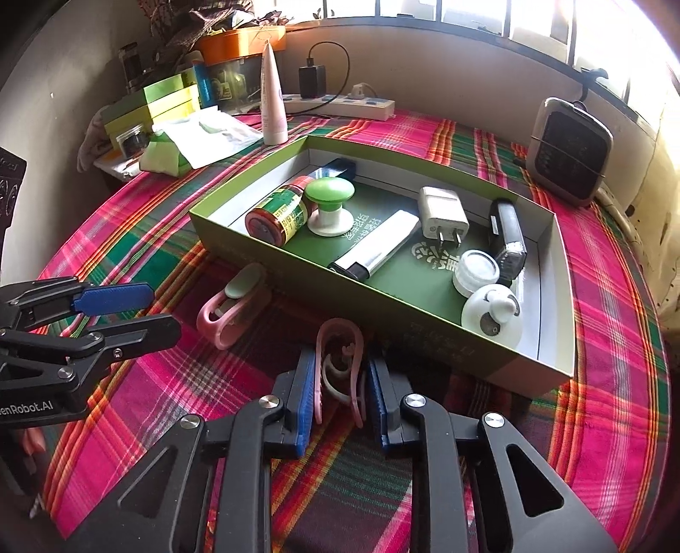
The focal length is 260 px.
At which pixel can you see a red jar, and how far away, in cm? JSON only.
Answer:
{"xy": [277, 214], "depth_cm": 15.2}

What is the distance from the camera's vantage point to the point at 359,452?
101 mm

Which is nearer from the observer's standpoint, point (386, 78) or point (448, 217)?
point (448, 217)

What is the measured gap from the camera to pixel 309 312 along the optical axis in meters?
0.146

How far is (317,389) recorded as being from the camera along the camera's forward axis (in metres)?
0.104

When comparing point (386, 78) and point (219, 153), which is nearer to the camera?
point (219, 153)

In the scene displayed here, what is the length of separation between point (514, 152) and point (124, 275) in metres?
0.560

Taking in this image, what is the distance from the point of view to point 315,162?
0.247 m

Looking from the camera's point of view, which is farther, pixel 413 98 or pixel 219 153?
pixel 413 98

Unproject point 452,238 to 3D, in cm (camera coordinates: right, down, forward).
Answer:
(8.4, -3.4, 17.7)

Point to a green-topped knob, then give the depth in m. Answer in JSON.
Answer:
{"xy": [328, 201], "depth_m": 0.160}

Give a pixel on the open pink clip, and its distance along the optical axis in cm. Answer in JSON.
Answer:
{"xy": [340, 356], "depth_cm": 12.0}

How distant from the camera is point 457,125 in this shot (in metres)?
0.387

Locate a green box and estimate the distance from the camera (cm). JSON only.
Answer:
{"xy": [264, 249], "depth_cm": 13.1}

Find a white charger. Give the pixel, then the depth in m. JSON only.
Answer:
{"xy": [442, 214], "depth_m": 0.167}

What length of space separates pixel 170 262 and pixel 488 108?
57.8 cm

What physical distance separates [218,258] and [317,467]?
0.148 metres

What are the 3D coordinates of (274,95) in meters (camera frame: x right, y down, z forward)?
(-0.076, -0.226, 0.245)

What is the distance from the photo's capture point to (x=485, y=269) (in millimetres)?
140

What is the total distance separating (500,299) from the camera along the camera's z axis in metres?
0.117

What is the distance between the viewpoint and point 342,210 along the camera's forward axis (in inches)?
7.39

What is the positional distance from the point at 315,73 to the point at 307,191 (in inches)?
14.65
